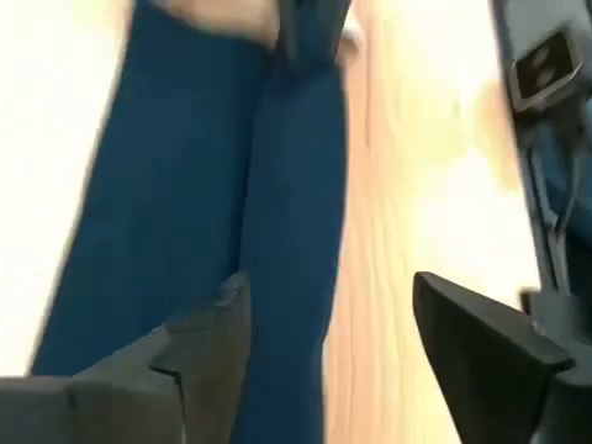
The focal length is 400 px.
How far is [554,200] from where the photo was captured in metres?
0.262

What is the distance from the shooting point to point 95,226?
164 millimetres

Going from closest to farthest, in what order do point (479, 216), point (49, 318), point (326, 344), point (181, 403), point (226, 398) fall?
point (181, 403) → point (226, 398) → point (49, 318) → point (326, 344) → point (479, 216)

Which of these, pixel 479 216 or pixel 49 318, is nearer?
pixel 49 318

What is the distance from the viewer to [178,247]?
0.565 feet

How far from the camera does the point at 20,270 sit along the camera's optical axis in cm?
14.9

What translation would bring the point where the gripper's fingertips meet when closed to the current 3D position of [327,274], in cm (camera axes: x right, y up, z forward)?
(0.6, -0.4, 8.0)

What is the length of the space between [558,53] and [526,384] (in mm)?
268

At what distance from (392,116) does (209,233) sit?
0.136m

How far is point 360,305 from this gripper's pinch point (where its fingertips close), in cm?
8.7

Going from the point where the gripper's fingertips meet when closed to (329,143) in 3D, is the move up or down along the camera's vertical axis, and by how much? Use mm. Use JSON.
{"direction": "up", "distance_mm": 63}

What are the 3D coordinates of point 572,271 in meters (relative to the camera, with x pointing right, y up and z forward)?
(0.176, -0.032, 0.252)

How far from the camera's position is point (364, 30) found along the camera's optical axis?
26.3cm

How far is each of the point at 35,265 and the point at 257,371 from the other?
0.097 m

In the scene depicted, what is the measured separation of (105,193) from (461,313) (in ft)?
0.492

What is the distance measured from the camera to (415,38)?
278 mm

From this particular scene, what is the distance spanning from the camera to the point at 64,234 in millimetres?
159

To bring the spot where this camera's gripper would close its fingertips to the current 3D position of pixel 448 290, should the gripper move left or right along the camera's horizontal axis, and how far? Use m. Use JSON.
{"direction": "right", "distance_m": 0.025}

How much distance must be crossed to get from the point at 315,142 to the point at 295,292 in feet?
0.268

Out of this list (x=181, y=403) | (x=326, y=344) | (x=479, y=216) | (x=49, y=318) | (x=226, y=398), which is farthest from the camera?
(x=479, y=216)

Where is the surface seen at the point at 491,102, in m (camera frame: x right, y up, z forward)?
(0.137, 0.083, 0.281)

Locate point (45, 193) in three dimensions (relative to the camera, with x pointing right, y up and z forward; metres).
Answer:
(-0.103, 0.012, 0.162)

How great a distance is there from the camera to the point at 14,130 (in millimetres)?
167

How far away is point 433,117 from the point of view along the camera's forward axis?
0.837 feet

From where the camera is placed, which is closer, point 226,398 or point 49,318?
point 226,398

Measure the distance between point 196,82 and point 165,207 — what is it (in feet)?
0.236

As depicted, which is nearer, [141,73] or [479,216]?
[141,73]
